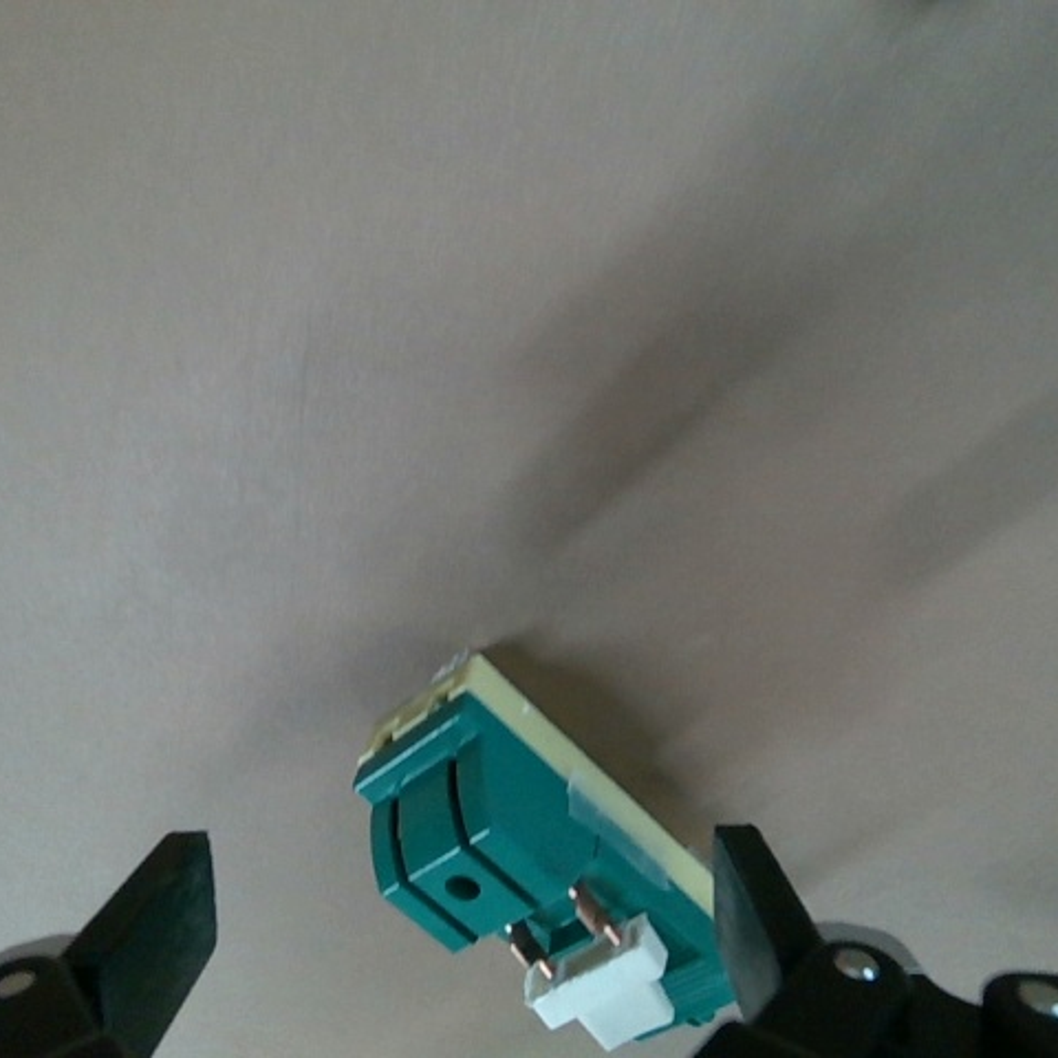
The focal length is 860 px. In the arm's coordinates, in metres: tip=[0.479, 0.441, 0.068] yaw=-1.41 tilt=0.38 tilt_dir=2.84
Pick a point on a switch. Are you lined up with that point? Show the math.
Switch: at (516, 847)
Going straight down, the gripper lands at: (524, 642)
Error right in the picture ~ 0.006 m
Error up in the picture ~ -0.026 m
Picture right, in the arm's axes = (cos(yaw), sin(yaw)) = (cos(-1.41), sin(-1.41)) = (0.160, -0.987)
Picture up, in the arm's axes = (-sin(yaw), cos(yaw)) = (0.987, 0.160)
Move = error right * picture right + error up * picture up = 0.006 * (0.160, -0.987) + (-0.026) * (0.987, 0.160) = (-0.025, -0.010) m
New position = tip + move = (0.479, 0.441) + (-0.025, -0.010) = (0.454, 0.431) m
Length of the move = sqrt((-0.025)**2 + (-0.010)**2) = 0.027 m
Lined up (within 0.02 m)? 0.027 >= 0.02, so no
